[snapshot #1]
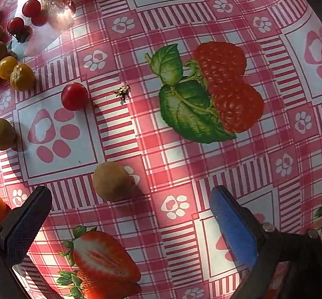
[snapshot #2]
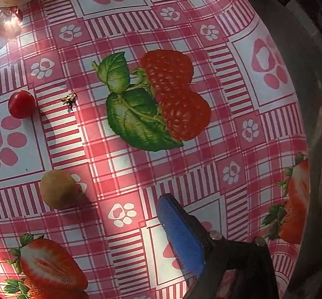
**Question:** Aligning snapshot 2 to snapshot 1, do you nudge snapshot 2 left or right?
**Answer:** right

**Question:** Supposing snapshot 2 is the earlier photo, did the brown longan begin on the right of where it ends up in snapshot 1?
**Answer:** no

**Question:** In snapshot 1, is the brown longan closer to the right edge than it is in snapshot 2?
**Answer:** yes

